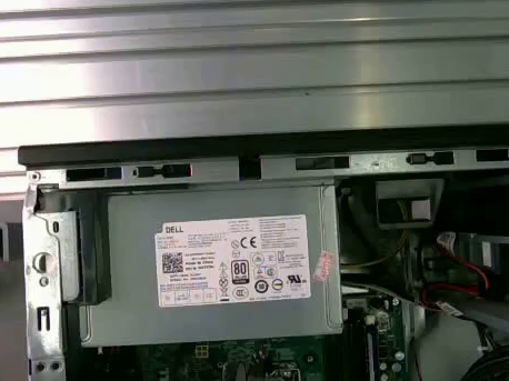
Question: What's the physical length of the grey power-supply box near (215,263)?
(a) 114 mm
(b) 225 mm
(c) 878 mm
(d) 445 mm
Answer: (a) 114 mm

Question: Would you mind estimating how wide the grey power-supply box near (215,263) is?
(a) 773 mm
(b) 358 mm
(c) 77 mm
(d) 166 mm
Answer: (c) 77 mm

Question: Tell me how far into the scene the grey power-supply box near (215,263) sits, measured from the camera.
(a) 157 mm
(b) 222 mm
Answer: (b) 222 mm

